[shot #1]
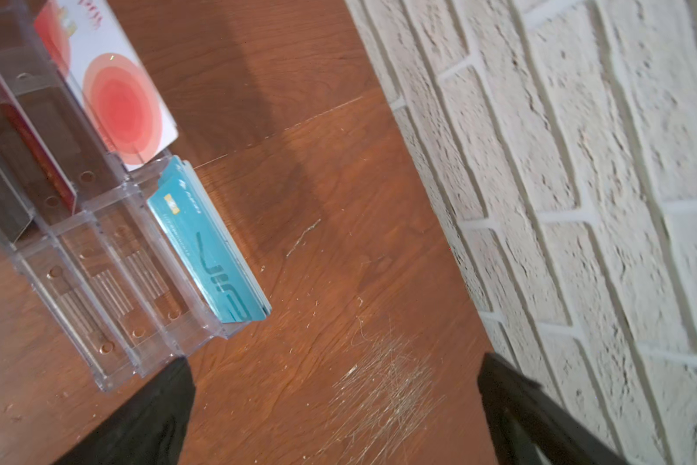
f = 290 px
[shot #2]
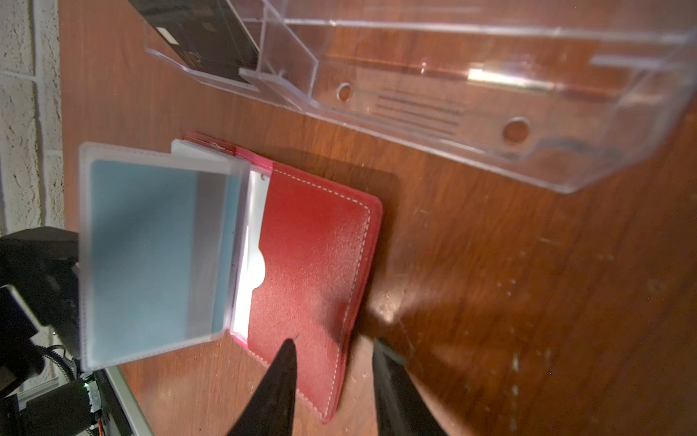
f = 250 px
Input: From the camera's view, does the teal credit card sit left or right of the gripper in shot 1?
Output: left
